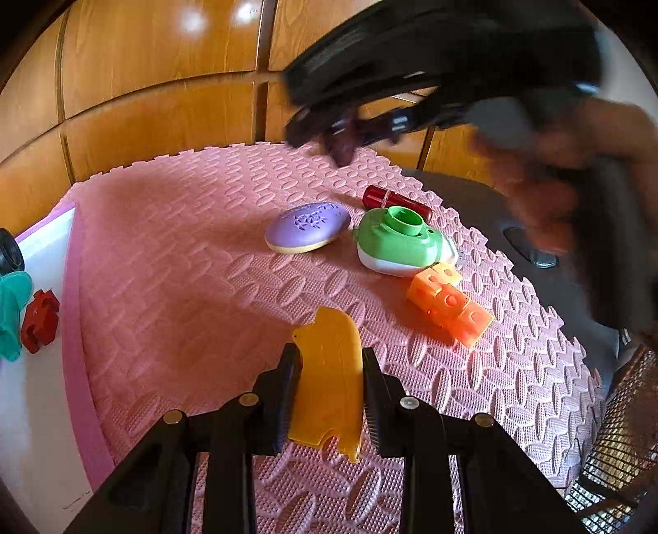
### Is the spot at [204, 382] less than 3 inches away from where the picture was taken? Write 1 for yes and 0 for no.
0

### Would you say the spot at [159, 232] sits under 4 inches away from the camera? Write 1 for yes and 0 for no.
0

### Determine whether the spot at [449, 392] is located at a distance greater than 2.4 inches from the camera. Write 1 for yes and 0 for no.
1

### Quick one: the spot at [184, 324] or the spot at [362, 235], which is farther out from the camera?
The spot at [362, 235]

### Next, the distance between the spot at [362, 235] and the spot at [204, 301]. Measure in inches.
4.4 inches

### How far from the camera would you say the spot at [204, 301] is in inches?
5.7 inches

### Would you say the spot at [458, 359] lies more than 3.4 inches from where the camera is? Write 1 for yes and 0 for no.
1

